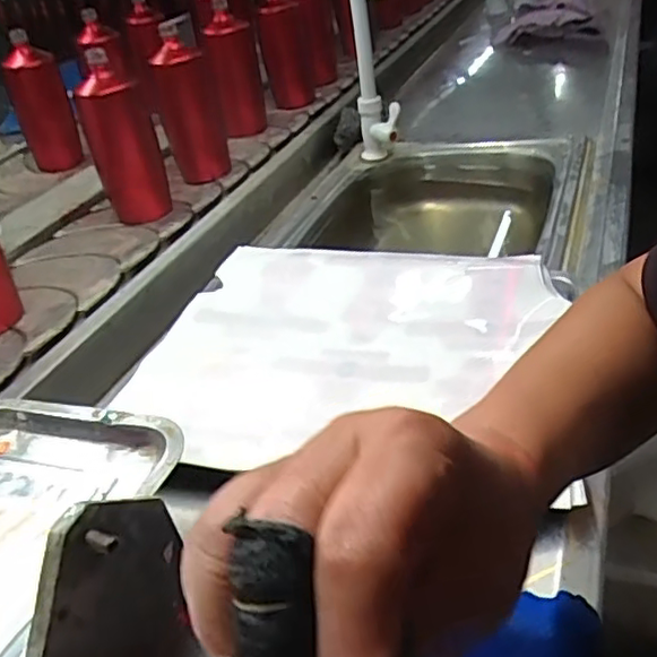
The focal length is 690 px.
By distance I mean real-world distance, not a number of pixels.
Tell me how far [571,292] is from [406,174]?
1.563ft

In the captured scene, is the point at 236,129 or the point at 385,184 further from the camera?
the point at 236,129

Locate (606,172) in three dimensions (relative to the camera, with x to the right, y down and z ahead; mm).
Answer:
(357, -200, 861)

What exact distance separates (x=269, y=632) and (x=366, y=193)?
2.960 feet

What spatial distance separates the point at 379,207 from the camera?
104.7cm

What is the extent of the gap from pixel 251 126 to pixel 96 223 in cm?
76.6

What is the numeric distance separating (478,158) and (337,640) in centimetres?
93.3

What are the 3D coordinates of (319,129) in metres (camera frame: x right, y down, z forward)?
(-0.015, -0.324, 1.112)

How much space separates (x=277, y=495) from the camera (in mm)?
177

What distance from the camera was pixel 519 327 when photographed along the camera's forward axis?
22.75 inches

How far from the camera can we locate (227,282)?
0.74 metres

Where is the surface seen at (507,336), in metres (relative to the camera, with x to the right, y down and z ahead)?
(0.152, 0.007, 0.581)

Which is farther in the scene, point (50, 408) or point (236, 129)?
point (236, 129)

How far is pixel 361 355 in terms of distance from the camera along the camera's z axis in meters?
0.61

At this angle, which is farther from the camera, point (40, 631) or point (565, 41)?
point (565, 41)

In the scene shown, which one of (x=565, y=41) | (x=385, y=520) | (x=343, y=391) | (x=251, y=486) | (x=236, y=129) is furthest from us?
(x=236, y=129)

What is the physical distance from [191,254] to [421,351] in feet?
1.12

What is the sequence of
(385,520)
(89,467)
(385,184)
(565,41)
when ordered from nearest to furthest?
1. (385,520)
2. (89,467)
3. (385,184)
4. (565,41)

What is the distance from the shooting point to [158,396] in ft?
1.90

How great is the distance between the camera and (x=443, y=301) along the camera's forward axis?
638 mm

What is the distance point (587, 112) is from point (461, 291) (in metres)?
0.85

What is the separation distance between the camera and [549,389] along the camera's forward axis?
305mm

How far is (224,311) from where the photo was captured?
0.70 metres
